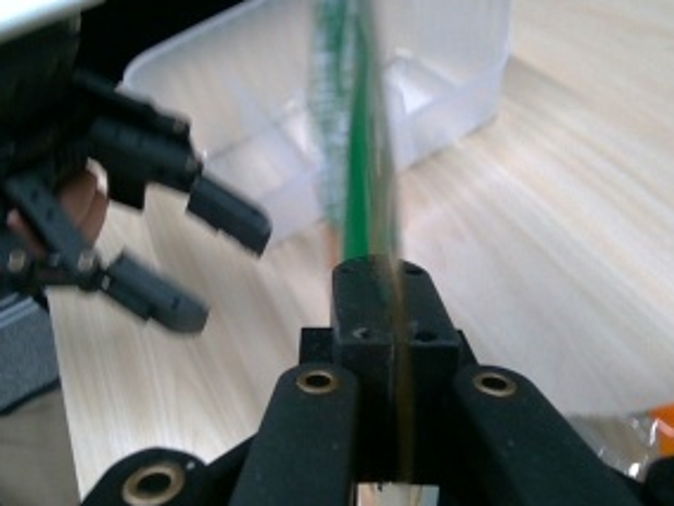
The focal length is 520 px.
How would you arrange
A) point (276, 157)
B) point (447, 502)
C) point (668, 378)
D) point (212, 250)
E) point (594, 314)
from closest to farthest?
point (447, 502)
point (668, 378)
point (594, 314)
point (212, 250)
point (276, 157)

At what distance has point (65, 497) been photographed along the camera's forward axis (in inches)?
14.34

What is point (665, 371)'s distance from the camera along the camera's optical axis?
246mm

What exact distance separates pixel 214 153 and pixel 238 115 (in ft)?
0.120

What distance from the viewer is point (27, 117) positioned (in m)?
0.206

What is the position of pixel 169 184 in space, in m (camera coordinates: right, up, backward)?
(-0.075, 0.031, -0.228)

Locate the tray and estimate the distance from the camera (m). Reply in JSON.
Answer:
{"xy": [416, 55], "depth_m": 0.442}

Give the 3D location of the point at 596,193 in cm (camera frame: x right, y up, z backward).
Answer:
(16.0, 3.6, -32.0)

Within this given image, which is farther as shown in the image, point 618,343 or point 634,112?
point 634,112

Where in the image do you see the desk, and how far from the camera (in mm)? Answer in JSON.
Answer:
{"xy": [656, 212], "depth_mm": 302}

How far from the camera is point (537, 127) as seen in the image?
368mm

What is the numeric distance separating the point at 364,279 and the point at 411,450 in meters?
0.033

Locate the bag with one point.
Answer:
(361, 153)

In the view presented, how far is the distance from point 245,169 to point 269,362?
0.567ft

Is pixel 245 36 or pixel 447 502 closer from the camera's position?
pixel 447 502

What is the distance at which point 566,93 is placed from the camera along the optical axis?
383mm

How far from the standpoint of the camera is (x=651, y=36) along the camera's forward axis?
1.321 ft

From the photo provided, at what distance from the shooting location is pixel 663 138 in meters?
0.336

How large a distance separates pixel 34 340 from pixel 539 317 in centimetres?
125.3

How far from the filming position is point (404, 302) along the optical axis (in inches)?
3.53
